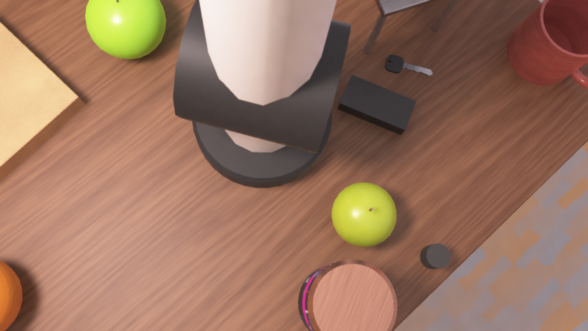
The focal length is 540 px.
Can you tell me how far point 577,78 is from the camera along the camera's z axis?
597 millimetres

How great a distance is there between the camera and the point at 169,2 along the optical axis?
1.992ft

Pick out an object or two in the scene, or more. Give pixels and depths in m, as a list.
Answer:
- block [377, 105]: 0.576 m
- cap [435, 256]: 0.540 m
- key [400, 65]: 0.605 m
- can [348, 298]: 0.439 m

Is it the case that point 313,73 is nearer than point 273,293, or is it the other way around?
point 313,73

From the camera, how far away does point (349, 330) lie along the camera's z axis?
433 mm

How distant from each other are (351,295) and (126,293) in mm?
232

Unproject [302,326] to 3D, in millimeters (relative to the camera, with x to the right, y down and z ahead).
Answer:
(8, 160, 537)

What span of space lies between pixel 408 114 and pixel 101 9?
0.327 m

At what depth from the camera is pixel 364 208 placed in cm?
50.9

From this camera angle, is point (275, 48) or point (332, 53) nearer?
point (275, 48)

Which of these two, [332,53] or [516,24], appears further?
[516,24]

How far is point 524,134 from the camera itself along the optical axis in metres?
0.600

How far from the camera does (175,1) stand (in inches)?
23.93

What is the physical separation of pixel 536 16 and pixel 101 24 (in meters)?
0.437

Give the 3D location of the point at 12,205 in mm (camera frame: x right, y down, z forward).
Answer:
(-283, 40, 545)

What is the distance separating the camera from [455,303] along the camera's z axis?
1380 mm

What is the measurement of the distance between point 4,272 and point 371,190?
1.124 ft

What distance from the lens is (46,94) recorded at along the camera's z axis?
547mm
